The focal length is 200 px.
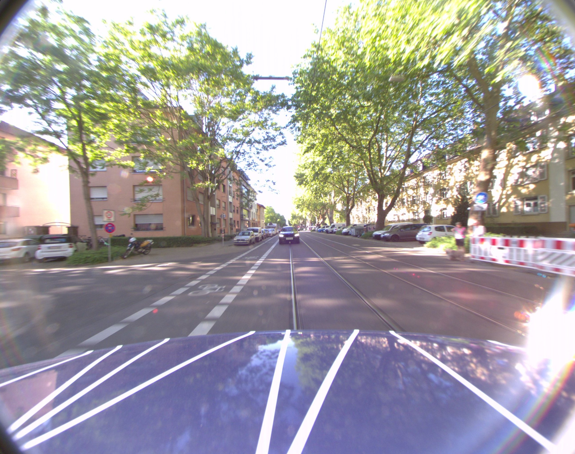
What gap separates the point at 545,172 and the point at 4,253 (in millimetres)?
39573

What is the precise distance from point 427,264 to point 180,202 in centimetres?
2043

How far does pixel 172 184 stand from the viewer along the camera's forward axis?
19.8 m

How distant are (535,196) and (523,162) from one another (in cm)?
347

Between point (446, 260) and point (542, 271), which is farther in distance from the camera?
point (446, 260)

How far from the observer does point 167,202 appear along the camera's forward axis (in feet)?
64.9

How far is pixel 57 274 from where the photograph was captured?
893 cm

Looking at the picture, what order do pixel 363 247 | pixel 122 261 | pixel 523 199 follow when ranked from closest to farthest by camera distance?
pixel 122 261, pixel 363 247, pixel 523 199

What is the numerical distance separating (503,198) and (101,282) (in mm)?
32973

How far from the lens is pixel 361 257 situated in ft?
33.5

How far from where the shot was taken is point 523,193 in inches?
770

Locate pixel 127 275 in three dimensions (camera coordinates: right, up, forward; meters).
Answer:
(-6.33, -1.80, 7.95)

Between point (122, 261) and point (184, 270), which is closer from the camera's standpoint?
point (184, 270)

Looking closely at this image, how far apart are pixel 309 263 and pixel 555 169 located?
2395 centimetres

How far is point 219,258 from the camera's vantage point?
11949 millimetres

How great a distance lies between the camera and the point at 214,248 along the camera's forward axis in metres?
16.8

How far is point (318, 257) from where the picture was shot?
10.9m

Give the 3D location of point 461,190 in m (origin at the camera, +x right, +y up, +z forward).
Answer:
(20.18, 4.48, 23.62)

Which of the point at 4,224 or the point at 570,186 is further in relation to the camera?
the point at 4,224

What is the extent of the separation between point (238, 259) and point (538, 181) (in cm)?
2711

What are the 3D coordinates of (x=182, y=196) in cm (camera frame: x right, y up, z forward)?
(-1053, 325, 2012)

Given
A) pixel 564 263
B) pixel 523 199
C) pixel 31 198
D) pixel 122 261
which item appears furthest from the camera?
pixel 31 198

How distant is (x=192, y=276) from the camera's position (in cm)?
727
